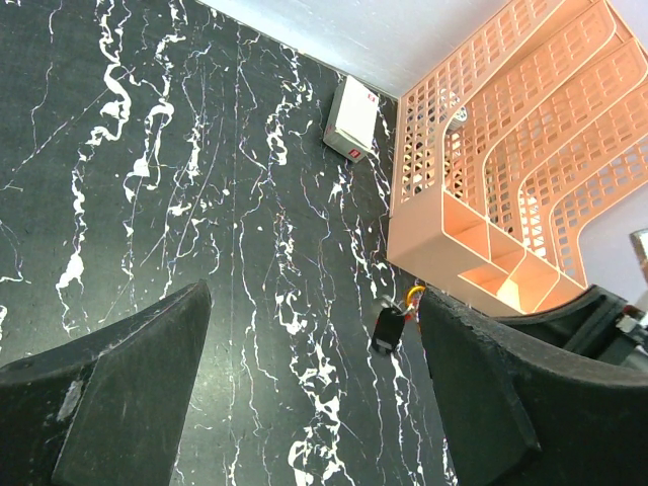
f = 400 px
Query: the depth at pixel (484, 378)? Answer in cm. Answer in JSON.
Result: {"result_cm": 9.0}
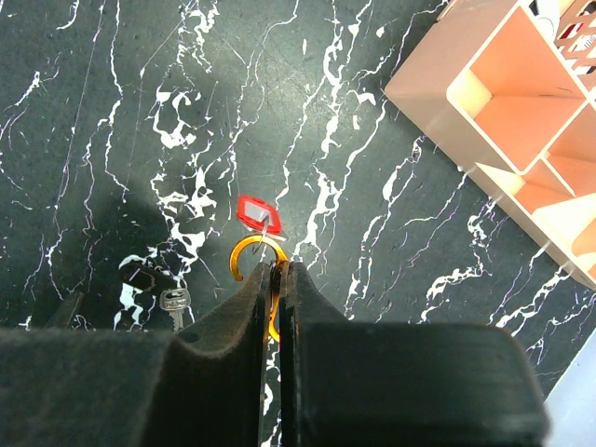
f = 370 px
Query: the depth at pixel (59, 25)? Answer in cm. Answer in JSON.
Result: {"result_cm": 23.1}
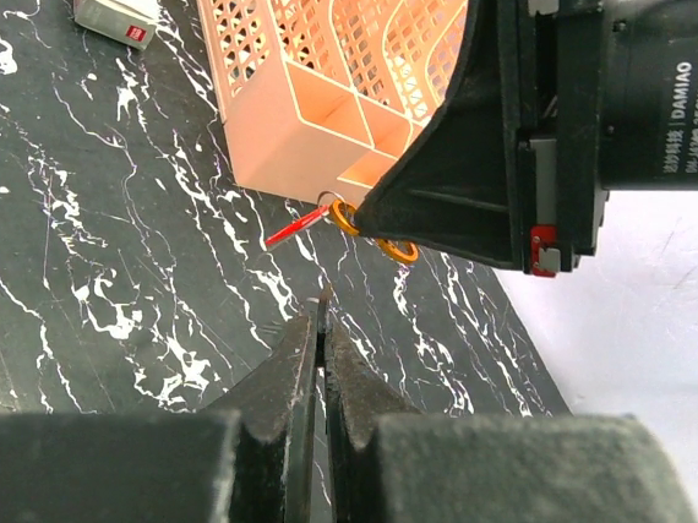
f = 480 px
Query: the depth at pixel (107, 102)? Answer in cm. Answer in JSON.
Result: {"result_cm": 34.7}
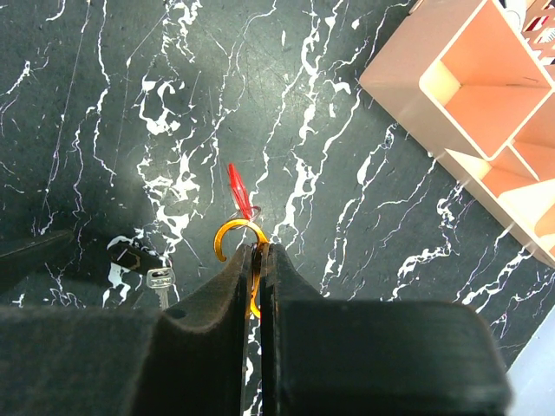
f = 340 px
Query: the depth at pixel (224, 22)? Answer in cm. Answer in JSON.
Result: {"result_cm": 24.8}
